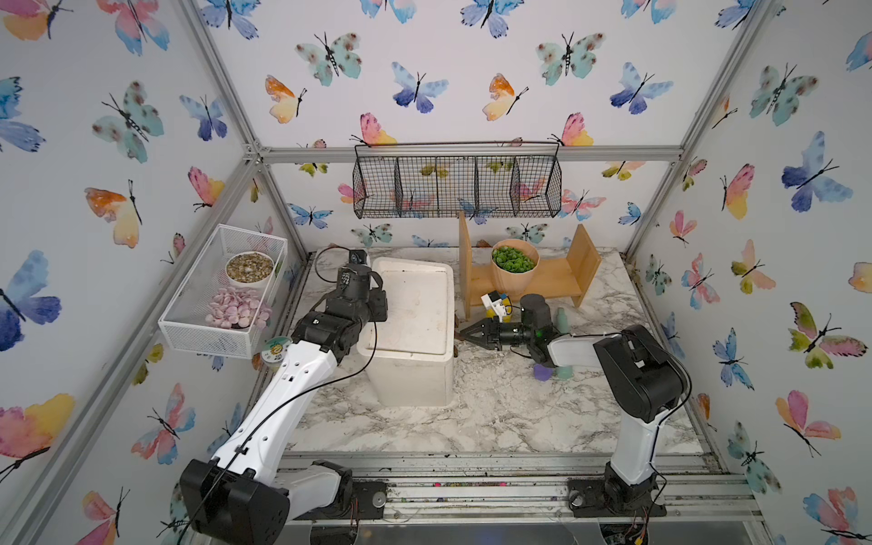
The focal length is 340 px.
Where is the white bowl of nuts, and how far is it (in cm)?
(247, 269), 73.6 cm
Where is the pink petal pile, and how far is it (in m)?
(230, 306), 0.636 m
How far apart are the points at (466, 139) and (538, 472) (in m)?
0.877
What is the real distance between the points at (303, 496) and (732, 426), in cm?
93.9
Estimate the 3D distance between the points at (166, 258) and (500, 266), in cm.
75.4
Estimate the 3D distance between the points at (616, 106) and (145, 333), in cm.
112.8
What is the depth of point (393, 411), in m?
0.877
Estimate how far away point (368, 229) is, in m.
1.208
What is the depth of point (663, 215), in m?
1.080
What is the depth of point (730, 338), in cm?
81.8
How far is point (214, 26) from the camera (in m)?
0.742
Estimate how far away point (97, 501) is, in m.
0.540
